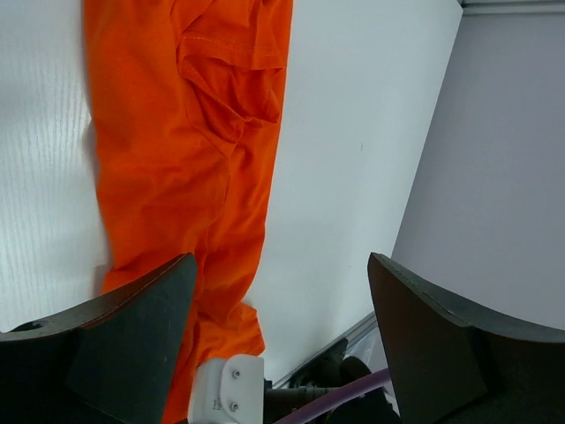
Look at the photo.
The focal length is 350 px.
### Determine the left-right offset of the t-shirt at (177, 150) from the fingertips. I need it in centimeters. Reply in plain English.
7.6 centimeters left.

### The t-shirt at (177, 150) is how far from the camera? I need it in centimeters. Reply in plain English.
I'd say 28.5 centimeters.

